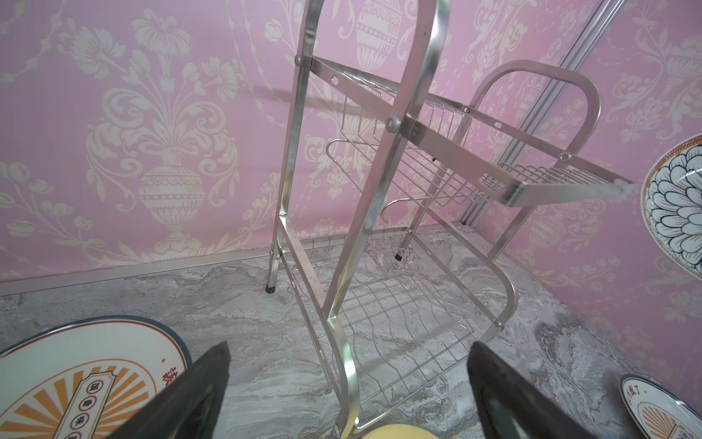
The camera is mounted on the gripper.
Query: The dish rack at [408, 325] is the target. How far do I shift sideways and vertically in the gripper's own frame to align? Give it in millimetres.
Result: 110 millimetres right and 284 millimetres down
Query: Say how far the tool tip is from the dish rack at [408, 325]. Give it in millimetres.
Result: Approximately 397 millimetres
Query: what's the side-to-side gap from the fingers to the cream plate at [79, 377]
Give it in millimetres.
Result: 284 millimetres left
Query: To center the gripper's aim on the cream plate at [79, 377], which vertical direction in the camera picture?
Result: Down
